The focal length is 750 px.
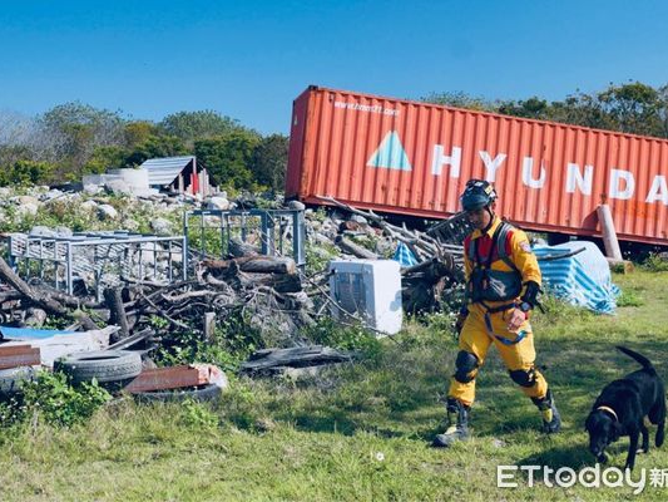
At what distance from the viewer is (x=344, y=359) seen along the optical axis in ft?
22.8

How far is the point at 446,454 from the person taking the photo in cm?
475

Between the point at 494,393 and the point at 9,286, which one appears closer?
the point at 494,393

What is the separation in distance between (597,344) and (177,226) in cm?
1012

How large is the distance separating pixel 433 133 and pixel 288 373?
10673mm

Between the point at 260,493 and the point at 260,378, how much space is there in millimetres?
2404

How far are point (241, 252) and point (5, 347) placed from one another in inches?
158

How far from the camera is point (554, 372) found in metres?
6.86

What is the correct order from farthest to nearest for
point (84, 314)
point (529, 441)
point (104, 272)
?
point (104, 272)
point (84, 314)
point (529, 441)

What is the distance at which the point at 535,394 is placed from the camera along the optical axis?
5.03 m

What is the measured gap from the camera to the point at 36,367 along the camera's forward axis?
213 inches

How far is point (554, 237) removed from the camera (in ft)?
58.4

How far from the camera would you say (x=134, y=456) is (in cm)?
471

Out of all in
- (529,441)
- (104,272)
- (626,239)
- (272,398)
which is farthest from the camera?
(626,239)

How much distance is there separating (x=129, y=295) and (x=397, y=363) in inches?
106

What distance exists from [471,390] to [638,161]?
14.2 meters

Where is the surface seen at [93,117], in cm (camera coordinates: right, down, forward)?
(-1754, -973, 5485)

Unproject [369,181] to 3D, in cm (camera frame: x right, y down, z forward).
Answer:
(75, -148, 1585)

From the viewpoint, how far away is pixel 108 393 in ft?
17.7

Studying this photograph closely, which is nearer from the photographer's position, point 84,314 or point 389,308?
point 84,314

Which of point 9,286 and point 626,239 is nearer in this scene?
point 9,286

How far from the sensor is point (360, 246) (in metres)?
14.1

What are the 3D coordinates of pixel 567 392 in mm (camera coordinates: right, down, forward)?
(1951, 1180, 6214)
